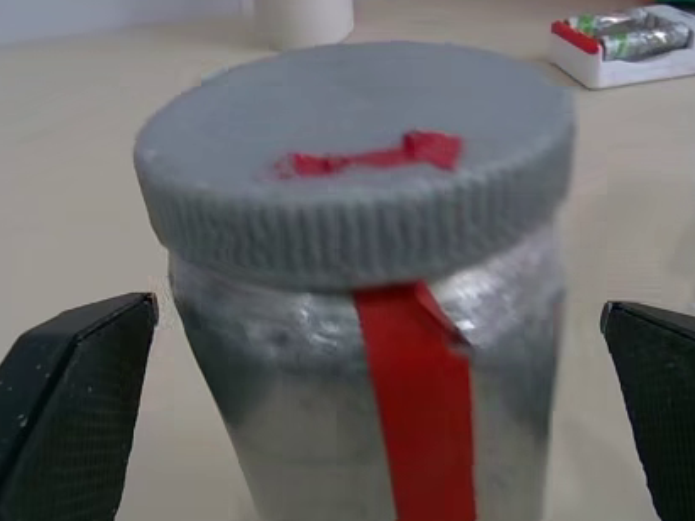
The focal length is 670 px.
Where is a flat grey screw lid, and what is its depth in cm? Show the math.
Position in the image: (354, 158)
Edges: (140, 179), (570, 153)
Span in pixels = √((570 − 140)² + (179 − 153)²) = 431 px
Actual span ≈ 4.5 cm
Depth = focal length × actual span ÷ span in pixels = 670 × 4.5 ÷ 431 = 7.0 cm
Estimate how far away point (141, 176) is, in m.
0.07
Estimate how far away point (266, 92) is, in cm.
8.5
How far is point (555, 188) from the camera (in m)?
0.07
